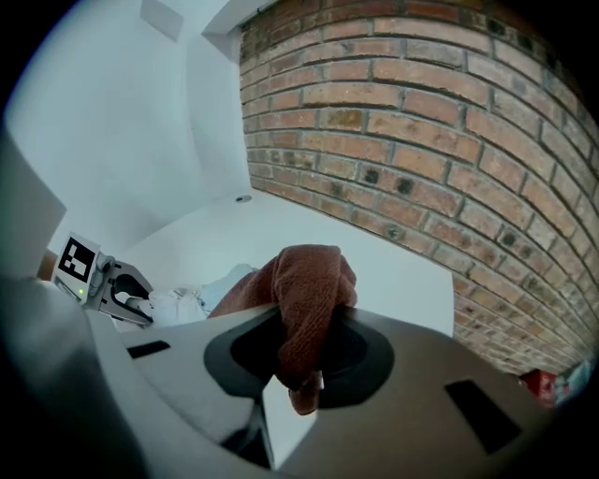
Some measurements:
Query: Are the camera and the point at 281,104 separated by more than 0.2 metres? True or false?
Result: true
